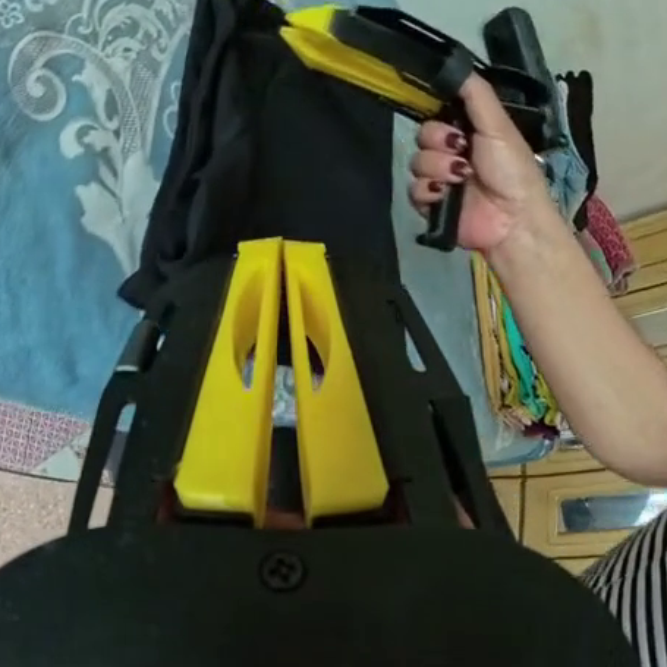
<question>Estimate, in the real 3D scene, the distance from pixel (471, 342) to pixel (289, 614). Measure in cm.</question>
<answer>95.4</answer>
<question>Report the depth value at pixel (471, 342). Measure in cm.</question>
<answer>94.6</answer>
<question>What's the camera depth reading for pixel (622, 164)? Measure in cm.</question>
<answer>180.8</answer>
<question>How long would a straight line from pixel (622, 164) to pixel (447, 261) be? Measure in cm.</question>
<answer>174.9</answer>
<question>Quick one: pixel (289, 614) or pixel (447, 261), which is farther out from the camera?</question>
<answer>pixel (447, 261)</answer>
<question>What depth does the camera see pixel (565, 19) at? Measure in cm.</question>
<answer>106.6</answer>
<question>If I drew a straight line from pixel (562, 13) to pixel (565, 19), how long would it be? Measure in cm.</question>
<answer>3.0</answer>
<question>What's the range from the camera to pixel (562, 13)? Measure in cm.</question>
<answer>104.5</answer>
